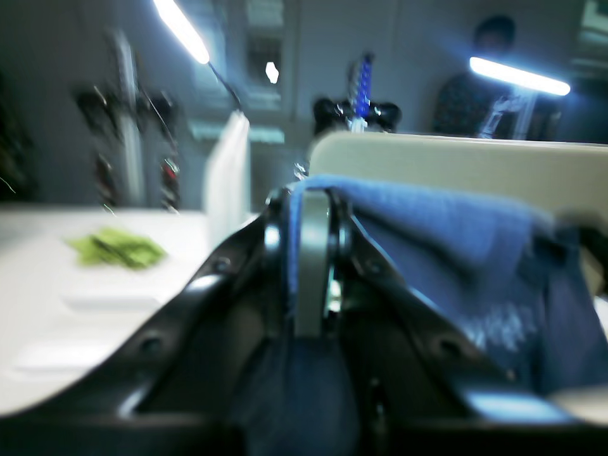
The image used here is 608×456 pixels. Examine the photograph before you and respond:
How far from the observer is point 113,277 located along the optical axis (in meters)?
0.923

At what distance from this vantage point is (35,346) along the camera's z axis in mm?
668

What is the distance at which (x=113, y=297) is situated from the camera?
2.687 ft

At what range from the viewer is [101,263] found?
3.214 feet

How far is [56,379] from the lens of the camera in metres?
0.589

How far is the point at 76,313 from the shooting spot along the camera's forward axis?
769 mm
